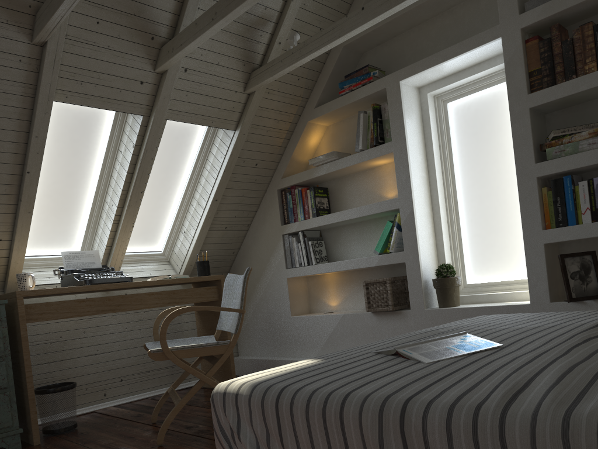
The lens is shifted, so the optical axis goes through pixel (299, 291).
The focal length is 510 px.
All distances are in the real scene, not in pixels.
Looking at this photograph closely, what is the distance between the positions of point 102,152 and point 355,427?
279cm

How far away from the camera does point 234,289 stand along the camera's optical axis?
9.34ft

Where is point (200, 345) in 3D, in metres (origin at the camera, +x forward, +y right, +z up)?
(2.46, -0.47, -0.26)

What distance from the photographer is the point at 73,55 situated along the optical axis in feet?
7.96

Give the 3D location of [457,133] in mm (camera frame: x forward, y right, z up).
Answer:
(3118, 963, 960)

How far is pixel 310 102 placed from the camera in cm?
346

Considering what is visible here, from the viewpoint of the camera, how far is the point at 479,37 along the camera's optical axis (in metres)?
2.61

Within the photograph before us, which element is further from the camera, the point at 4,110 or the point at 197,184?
the point at 197,184

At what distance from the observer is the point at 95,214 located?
333 cm

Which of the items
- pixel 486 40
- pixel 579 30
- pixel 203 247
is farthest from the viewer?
pixel 203 247

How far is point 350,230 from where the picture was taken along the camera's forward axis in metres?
3.57

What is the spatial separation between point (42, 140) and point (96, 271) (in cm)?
82

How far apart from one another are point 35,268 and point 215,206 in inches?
48.9

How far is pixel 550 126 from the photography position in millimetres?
2591

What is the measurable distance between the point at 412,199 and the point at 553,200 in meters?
0.77

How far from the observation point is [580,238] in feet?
7.72

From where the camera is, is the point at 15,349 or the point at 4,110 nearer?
the point at 4,110

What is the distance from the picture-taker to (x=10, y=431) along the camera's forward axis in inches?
101

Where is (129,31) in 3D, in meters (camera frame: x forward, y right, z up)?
(2.50, -0.82, 1.26)

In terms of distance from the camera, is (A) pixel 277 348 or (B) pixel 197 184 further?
(A) pixel 277 348

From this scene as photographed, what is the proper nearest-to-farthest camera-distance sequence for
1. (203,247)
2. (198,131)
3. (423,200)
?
(423,200)
(198,131)
(203,247)

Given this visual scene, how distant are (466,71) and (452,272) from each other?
44.4 inches

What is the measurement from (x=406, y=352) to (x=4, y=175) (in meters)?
2.36
